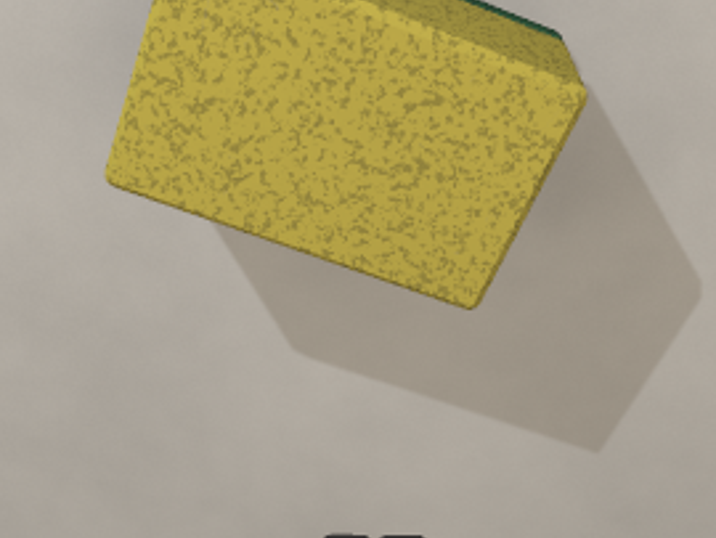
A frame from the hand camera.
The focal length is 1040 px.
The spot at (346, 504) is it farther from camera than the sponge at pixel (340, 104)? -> yes
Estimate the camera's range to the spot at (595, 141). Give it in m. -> I'd say 0.259 m.
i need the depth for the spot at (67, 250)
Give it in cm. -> Depth: 27.8 cm.
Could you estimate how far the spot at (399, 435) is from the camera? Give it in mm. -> Its depth is about 306 mm.
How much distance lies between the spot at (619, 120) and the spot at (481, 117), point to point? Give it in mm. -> Approximately 57 mm.
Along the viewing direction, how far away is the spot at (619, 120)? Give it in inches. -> That's 10.1 in.
